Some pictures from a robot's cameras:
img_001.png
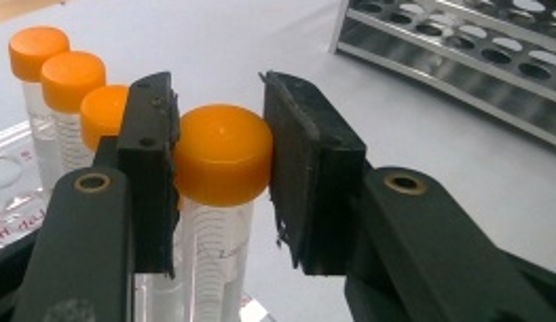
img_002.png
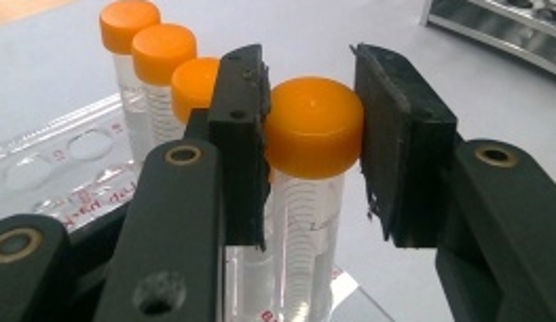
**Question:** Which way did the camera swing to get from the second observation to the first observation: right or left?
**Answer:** right

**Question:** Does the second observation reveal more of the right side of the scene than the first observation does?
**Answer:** no

